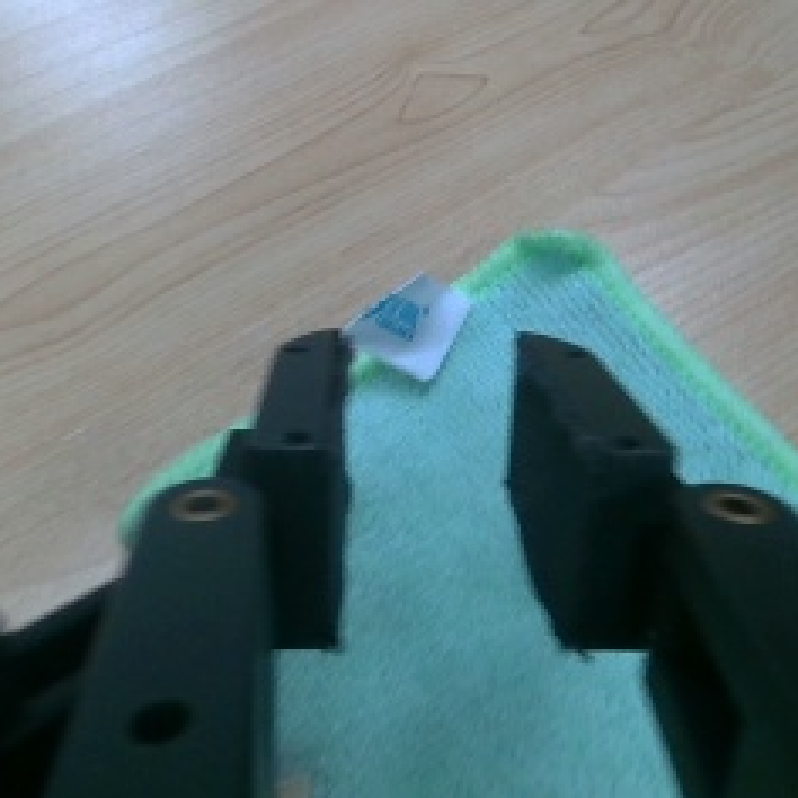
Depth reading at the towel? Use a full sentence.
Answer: The camera depth at the towel is 13.8 cm.
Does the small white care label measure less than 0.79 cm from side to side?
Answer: No
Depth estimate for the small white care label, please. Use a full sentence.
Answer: The depth of the small white care label is 16.7 cm.
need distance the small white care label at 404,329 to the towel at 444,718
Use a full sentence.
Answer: The real-world distance between the small white care label at 404,329 and the towel at 444,718 is approximately 8.2 cm.
